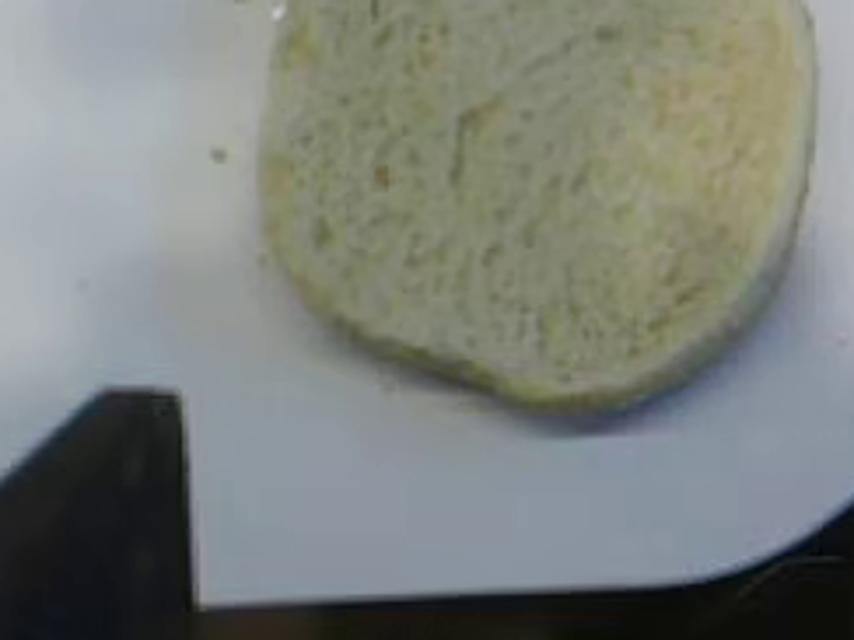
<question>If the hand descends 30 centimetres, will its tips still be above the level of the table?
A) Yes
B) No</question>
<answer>B</answer>
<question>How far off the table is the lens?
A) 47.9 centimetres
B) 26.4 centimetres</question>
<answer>B</answer>
